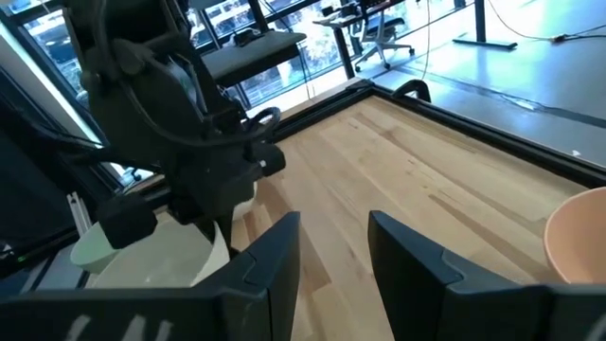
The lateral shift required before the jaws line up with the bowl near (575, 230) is 229 millimeters to the right.
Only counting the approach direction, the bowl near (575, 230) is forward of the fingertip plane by 143 millimeters.
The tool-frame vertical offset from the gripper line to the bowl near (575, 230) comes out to 90 millimeters down.
